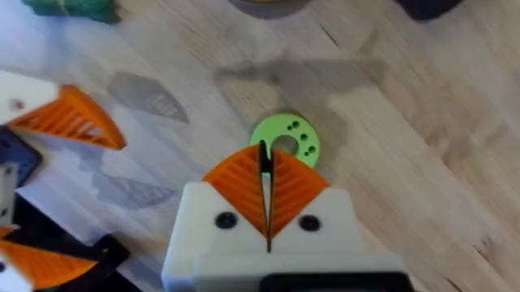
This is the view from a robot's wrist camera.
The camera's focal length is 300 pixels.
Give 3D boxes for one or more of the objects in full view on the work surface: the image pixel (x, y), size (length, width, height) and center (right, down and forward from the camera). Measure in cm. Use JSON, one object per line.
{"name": "green plastic ring", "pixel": [271, 128], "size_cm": [8.9, 5.4, 1.9], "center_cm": [3.8, -1.4, 38.2]}

